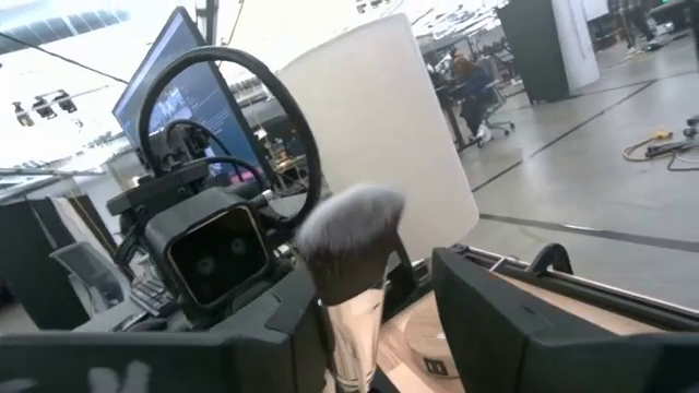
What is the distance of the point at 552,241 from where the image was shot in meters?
2.159

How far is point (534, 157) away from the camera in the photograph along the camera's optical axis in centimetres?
357.6

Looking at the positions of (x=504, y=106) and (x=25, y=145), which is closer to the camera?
(x=25, y=145)

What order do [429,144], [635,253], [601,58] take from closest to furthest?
[429,144]
[635,253]
[601,58]

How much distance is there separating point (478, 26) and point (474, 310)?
537.0 cm

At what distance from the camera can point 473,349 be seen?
79 mm

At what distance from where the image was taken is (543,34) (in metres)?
4.501

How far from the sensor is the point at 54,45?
377.3cm

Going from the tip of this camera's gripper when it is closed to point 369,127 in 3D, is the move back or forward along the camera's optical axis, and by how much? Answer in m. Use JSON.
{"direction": "forward", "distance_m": 0.258}

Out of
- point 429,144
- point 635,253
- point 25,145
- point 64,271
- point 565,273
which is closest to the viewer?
point 429,144

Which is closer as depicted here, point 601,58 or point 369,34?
point 369,34

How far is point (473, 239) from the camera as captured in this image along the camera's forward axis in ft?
8.515

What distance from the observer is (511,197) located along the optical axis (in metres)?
2.959

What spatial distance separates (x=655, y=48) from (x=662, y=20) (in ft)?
1.417

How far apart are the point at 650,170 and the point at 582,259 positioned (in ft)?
3.615

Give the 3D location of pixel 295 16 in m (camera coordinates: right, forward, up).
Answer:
(-0.553, 3.596, 1.847)

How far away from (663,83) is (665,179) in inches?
99.23

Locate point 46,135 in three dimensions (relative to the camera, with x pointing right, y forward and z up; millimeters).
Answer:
(-3330, 3856, 683)

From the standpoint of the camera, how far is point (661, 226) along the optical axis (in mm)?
1875

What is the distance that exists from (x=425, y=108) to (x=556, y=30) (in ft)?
16.951

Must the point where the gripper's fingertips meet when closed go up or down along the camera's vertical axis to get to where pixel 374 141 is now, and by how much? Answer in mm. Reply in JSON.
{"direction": "up", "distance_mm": 78}

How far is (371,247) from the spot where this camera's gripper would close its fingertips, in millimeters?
35

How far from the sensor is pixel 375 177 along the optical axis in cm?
38.1

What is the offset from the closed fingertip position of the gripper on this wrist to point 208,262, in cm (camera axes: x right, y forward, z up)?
(-8.2, 6.9, -1.4)

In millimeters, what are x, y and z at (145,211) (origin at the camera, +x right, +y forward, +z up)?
(-125, 216, -8)

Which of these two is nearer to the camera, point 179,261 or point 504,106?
point 179,261

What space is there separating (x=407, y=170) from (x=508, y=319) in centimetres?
32.1
